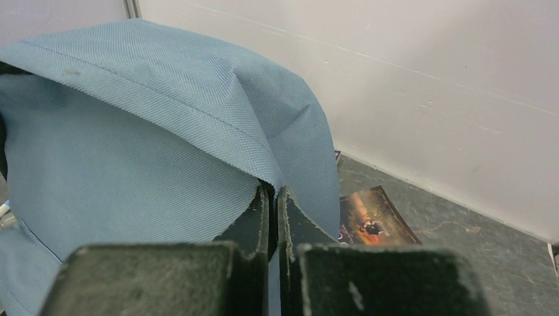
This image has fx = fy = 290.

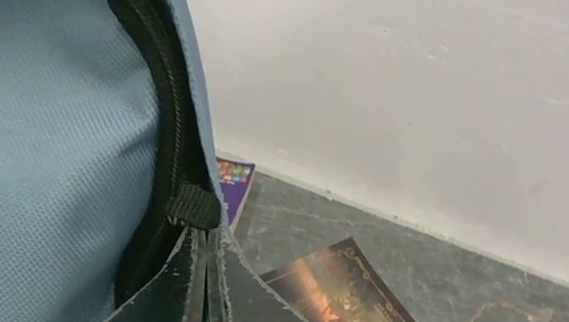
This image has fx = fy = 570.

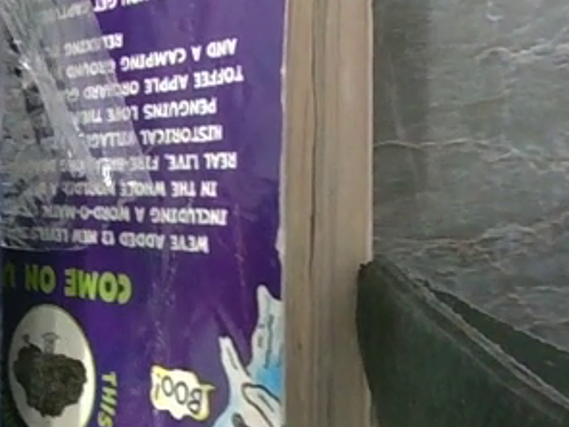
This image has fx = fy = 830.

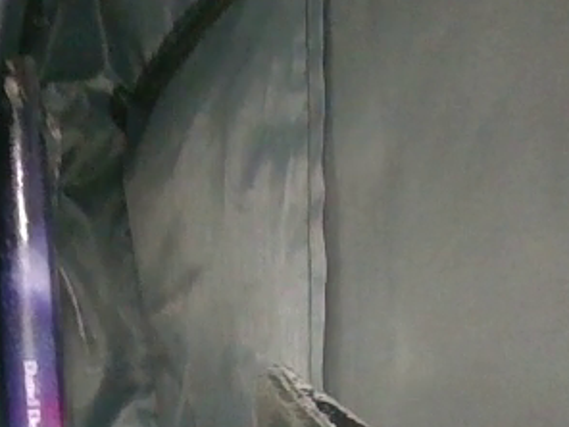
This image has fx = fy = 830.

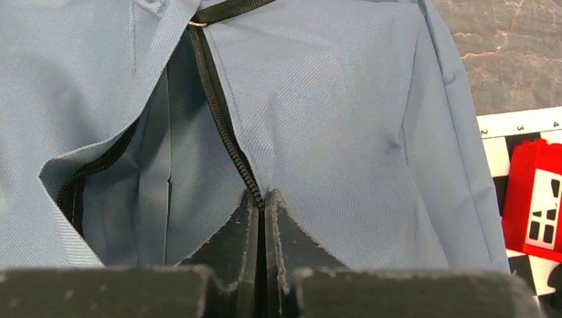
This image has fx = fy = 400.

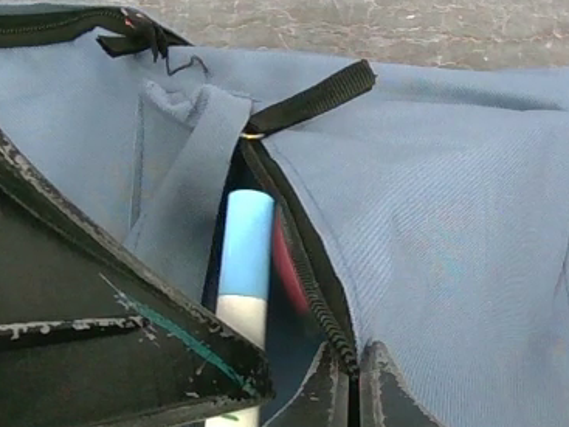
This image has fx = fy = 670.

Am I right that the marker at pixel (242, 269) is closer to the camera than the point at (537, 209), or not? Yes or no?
yes

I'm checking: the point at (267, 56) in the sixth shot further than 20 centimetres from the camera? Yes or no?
yes

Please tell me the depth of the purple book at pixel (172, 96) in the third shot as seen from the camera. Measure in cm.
roughly 14.7 centimetres

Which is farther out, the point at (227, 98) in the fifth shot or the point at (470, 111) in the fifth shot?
the point at (470, 111) in the fifth shot

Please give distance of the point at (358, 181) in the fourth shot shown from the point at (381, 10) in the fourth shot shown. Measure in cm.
roughly 5.2 centimetres

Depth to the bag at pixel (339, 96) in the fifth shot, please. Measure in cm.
roughly 24.8 centimetres

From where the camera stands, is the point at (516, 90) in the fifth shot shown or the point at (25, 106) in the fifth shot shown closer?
the point at (25, 106) in the fifth shot shown

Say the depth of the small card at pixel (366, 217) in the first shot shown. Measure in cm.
roughly 53.9 centimetres

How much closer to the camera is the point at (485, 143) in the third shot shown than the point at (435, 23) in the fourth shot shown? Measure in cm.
11.3 centimetres

